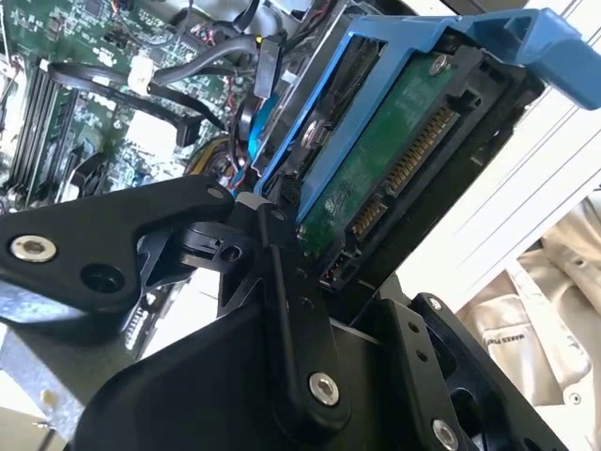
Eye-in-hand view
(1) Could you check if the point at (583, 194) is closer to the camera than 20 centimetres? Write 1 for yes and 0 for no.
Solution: 0
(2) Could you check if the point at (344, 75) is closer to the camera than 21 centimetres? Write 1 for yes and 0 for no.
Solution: 1
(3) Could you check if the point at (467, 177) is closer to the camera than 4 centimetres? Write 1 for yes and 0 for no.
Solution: 0
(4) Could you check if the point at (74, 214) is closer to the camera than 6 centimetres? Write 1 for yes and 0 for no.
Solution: 0
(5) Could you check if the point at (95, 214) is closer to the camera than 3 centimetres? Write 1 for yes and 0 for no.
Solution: 0
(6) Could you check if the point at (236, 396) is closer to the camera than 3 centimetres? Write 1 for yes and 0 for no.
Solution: 0
